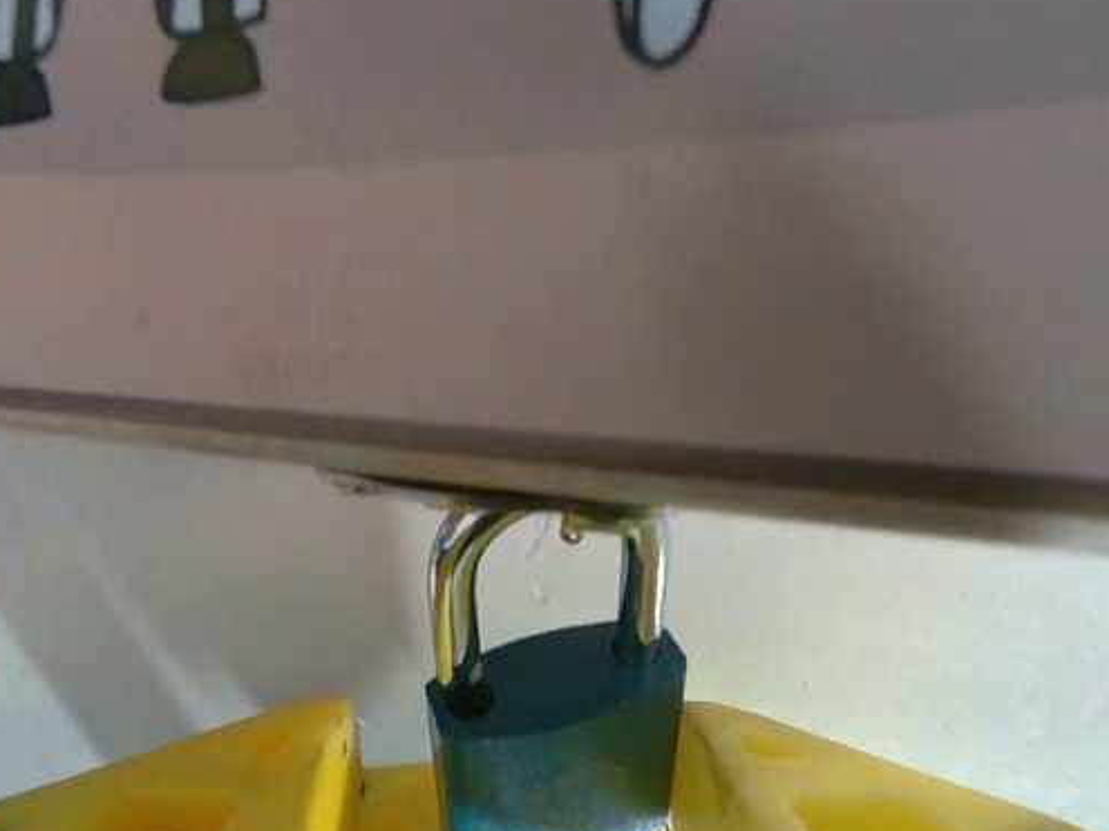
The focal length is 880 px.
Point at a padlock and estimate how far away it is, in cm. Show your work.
Pixel: (555, 722)
Edges: (428, 699), (683, 699)
Span in the image = 683 - 428 = 255 px
Real span ~ 2.4 cm
Distance = focal length * real span / span in the image = 880 * 2.4 / 255 = 8.3 cm
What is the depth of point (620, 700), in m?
0.081
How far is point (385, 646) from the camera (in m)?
0.151
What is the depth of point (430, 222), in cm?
4.4
